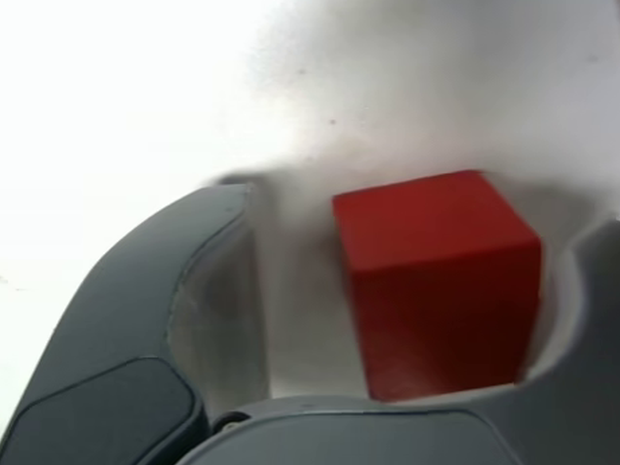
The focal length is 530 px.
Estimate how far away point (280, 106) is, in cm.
13.5
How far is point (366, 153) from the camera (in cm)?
14.1
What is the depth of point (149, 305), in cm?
8.5
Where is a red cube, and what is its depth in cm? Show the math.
Location: (437, 280)
Opposite edges: (351, 300), (542, 267)
Size in pixels = √((542 − 351)² + (300 − 267)²) = 194 px
True size ≈ 4.0 cm
Depth = focal length × true size ÷ size in pixels = 530 × 4.0 ÷ 194 = 10.9 cm
